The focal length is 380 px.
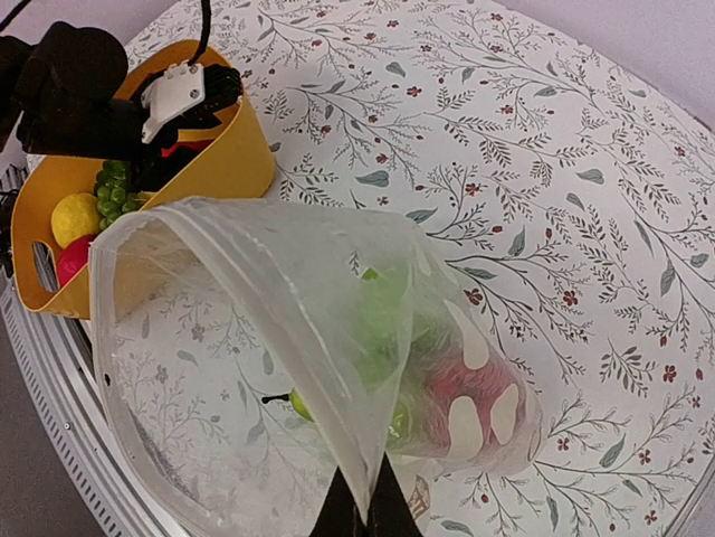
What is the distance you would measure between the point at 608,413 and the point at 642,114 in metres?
0.341

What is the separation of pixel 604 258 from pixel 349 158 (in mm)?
274

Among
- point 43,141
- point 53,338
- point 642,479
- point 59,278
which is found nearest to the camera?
point 43,141

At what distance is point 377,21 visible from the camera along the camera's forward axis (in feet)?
1.497

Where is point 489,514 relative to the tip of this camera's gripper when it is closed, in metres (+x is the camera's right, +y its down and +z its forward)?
(0.107, 0.152, 0.163)

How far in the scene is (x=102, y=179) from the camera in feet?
1.201

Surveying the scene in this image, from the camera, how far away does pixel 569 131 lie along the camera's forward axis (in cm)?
35.2

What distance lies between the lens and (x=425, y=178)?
363mm

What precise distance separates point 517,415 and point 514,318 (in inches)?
3.34

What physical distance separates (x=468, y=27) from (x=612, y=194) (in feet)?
0.944

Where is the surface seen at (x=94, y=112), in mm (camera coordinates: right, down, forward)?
(-207, -120, 232)

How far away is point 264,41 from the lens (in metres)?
0.484

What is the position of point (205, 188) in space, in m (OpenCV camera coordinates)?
(-0.133, -0.067, 0.307)

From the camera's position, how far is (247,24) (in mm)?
513

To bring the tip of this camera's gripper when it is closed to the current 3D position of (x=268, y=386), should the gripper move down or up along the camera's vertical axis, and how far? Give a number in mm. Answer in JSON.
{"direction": "down", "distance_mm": 53}

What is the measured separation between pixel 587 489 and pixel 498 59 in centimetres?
46.8

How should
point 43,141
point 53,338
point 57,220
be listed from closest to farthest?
1. point 43,141
2. point 57,220
3. point 53,338

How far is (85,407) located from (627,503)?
0.574m

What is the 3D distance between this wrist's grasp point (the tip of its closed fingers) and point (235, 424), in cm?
25.0

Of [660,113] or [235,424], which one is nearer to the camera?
[235,424]

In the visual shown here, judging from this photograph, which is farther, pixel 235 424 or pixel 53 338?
pixel 53 338

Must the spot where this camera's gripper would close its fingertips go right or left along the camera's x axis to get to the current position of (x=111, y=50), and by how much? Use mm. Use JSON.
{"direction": "left", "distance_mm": 169}

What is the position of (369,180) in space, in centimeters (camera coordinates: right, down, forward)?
(1.0, -8.5, 37.3)

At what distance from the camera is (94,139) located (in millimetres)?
244

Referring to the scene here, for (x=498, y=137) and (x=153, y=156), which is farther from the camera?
(x=498, y=137)

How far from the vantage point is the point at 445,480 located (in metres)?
0.274

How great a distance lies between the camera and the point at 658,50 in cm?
31.9
